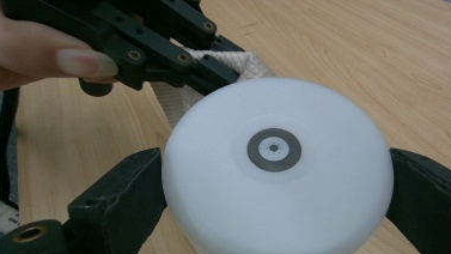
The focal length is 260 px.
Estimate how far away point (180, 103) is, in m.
0.155
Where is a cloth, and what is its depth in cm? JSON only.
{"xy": [177, 98], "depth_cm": 15.3}
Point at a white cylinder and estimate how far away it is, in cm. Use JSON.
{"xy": [278, 176], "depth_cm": 7.7}
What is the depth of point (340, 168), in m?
0.077
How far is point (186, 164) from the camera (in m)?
0.081
